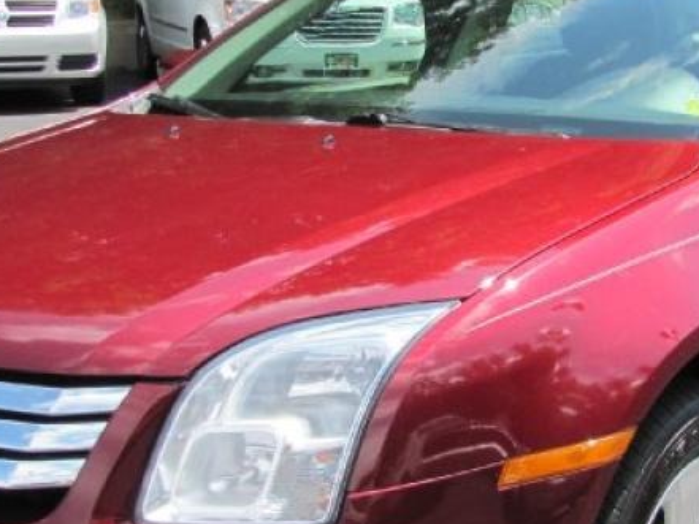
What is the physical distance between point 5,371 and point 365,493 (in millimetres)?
569

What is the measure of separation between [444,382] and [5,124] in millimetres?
10985

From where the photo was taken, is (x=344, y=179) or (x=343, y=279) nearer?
(x=343, y=279)

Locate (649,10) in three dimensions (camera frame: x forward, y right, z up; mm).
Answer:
(3487, 675, 567)

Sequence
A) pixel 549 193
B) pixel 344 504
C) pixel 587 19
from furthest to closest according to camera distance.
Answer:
pixel 587 19 > pixel 549 193 > pixel 344 504

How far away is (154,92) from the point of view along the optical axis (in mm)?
3982

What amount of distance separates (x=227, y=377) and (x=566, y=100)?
134cm

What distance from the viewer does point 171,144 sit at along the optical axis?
336 centimetres

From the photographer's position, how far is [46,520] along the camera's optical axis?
2224 millimetres

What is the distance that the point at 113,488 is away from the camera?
2224 mm

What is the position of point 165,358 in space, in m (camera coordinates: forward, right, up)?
(2.28, -0.27, -0.14)

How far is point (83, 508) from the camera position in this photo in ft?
7.25

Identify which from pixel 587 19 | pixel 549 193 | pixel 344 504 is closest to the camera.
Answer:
pixel 344 504

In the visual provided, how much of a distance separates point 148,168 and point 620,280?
1.07m

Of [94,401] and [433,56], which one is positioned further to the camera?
[433,56]

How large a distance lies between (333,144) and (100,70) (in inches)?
434

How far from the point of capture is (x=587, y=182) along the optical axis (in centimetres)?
281

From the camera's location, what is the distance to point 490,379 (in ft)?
7.61

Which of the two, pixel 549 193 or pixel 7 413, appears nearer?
pixel 7 413

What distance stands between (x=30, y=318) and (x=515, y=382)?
2.45 feet

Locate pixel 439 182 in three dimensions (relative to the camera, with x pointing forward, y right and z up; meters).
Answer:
(2.85, 0.17, 0.15)

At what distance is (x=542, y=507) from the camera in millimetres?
2367

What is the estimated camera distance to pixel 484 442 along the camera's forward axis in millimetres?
2306
